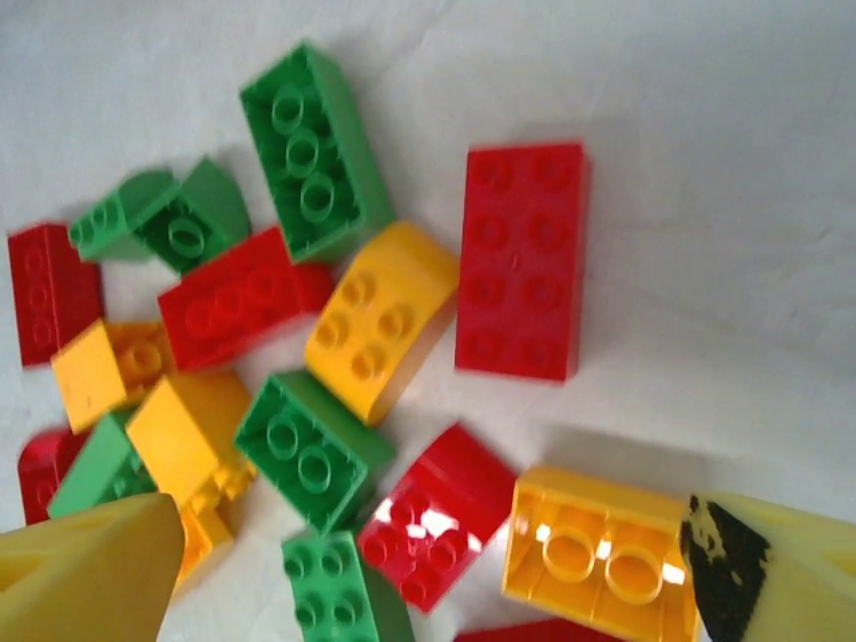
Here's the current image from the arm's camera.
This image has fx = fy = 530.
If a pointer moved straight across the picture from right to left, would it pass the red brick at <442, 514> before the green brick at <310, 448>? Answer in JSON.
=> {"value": "yes"}
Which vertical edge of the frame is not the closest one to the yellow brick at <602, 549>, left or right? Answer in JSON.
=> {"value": "left"}
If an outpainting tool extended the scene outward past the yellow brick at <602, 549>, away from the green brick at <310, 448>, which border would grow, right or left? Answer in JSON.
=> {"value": "right"}
